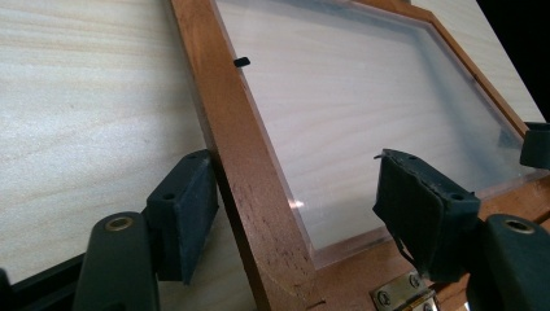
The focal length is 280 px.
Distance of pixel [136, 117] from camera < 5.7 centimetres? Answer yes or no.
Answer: No.
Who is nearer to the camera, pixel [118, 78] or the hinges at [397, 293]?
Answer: hinges at [397, 293]
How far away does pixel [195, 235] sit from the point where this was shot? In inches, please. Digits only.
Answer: 2.9
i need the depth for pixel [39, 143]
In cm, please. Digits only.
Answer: 9.6
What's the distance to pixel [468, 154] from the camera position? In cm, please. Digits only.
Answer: 23.5
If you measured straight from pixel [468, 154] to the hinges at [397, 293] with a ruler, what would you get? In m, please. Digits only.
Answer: 0.211
